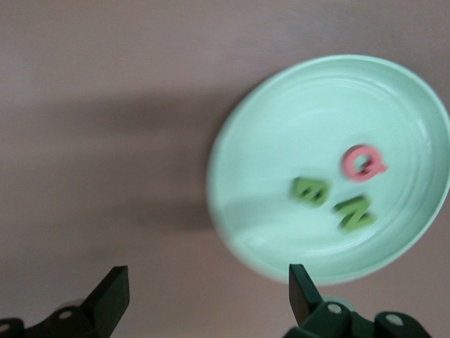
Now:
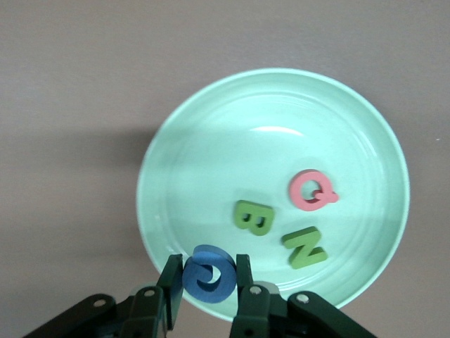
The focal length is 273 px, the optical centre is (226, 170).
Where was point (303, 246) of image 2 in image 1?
[354, 213]
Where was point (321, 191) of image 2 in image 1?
[371, 163]
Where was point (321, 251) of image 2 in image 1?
[370, 215]
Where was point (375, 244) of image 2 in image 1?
[420, 205]
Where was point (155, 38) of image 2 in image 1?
[213, 31]
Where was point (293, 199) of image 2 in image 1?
[345, 172]
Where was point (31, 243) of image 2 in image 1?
[108, 231]
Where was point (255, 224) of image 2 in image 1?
[312, 197]
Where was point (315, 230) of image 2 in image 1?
[364, 199]
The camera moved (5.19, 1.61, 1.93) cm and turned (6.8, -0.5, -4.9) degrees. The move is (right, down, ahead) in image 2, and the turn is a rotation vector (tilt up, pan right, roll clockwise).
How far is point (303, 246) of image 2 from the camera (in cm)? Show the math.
Match in image 1: (354, 213)
Lens distortion: small
Corrected for the turn = (354, 213) rotated by (-6.8, 0.5, 4.9) degrees = (355, 259)
Shift in x = 355 - 303 = 52 px
Pixels from centre = 355 - 226 = 129 px
Depth = (focal length * move right - pixels from centre * move ahead) / shift = (273 * 5.19 - 129 * 1.93) / 52 = (1416.87 - 248.97) / 52 = 1167.9 / 52 = 22.5 cm
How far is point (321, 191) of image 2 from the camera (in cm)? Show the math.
Match in image 1: (371, 163)
Lens distortion: small
Corrected for the turn = (371, 163) rotated by (-6.8, 0.5, 4.9) degrees = (374, 208)
Shift in x = 374 - 321 = 53 px
Pixels from centre = 374 - 226 = 148 px
Depth = (focal length * move right - pixels from centre * move ahead) / shift = (273 * 5.19 - 148 * 1.93) / 53 = (1416.87 - 285.64) / 53 = 1131.23 / 53 = 21.3 cm
